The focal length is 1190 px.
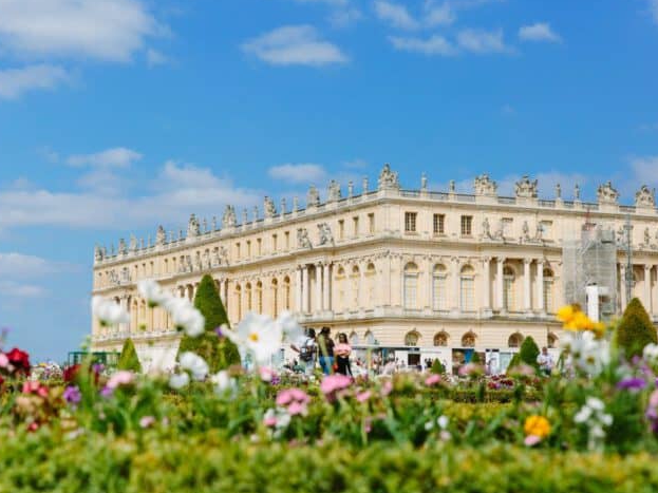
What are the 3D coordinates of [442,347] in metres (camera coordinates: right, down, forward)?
(5.06, 4.54, 53.19)

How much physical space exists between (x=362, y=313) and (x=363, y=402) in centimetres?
4951

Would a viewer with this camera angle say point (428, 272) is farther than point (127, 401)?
Yes

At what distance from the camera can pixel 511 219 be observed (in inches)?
2338

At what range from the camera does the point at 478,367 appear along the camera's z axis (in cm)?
800

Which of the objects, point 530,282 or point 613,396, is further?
point 530,282

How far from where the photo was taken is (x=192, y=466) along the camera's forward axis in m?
5.99

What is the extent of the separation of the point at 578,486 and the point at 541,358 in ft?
48.1

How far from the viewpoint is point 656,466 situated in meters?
5.71

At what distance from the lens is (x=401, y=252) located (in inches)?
2236

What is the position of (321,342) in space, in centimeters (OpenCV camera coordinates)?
(-5, 65, 800)

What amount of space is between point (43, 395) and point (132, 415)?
3.29 ft

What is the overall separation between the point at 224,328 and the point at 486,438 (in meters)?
1.82

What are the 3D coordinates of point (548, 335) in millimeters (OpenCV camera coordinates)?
(10973, 4432, 59353)

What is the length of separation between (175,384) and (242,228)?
205ft

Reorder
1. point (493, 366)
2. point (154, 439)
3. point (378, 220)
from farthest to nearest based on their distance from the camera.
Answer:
point (378, 220) > point (493, 366) > point (154, 439)

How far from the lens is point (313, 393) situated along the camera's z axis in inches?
661

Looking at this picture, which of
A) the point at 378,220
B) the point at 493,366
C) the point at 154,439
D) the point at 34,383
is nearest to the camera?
the point at 154,439

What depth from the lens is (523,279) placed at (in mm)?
59370

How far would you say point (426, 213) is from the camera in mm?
57749

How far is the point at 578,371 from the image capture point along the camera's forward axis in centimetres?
777

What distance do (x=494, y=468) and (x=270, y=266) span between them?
2366 inches

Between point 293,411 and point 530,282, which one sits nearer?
point 293,411
